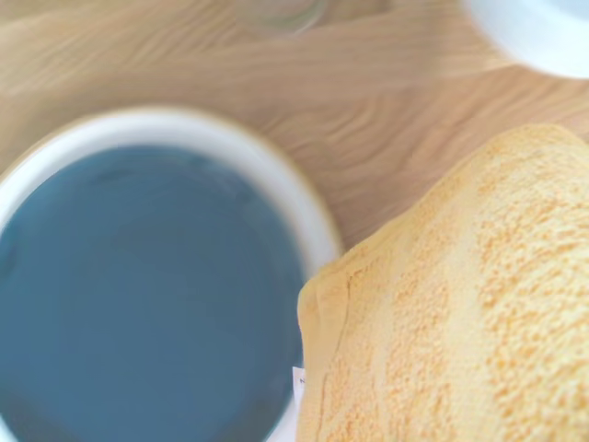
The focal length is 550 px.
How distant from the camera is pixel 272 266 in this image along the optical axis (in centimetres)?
34.5

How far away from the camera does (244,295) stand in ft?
1.138

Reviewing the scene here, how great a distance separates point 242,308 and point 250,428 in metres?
0.072

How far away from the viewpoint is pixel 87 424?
0.350m

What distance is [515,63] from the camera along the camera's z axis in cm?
34.3

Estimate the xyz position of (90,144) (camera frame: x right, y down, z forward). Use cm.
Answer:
(-13.1, -5.0, 34.5)

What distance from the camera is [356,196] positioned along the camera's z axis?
34.8 centimetres

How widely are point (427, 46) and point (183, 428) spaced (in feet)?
0.926

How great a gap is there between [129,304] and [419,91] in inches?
8.98

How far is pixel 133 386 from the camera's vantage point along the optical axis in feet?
1.152

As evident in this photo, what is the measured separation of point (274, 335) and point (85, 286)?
127 mm

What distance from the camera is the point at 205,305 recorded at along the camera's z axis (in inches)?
13.77

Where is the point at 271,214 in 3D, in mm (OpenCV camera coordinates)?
(-19, -6, 345)

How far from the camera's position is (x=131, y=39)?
0.366 metres

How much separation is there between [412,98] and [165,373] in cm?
23.3

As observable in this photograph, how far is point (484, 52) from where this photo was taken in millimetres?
345

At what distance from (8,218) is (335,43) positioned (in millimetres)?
234

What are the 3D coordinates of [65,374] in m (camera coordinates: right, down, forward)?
(-0.151, 0.096, 0.355)
